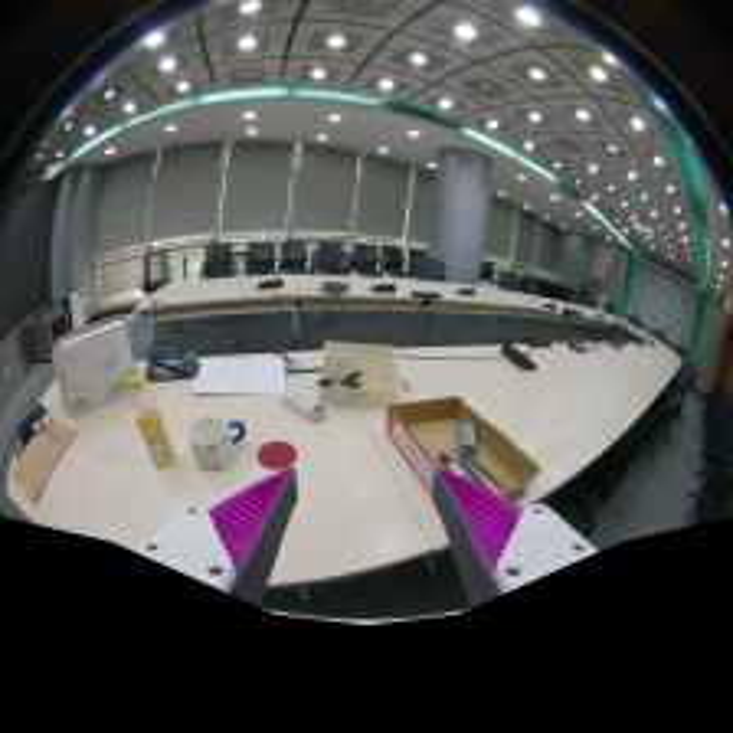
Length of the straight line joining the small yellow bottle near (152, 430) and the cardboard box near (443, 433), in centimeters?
69 centimeters
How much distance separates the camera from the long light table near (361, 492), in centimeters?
53 centimeters
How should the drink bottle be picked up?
Grip the bottle gently around its body and keep it upright while lifting it.
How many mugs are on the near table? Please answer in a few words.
There is one mug.
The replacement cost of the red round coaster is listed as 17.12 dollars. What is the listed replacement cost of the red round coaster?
The listed replacement cost of the red round coaster is 17.12 dollars.
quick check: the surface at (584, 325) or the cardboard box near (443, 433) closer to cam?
the cardboard box near (443, 433)
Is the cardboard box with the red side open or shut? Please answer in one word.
Open
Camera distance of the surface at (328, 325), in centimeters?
217 centimeters
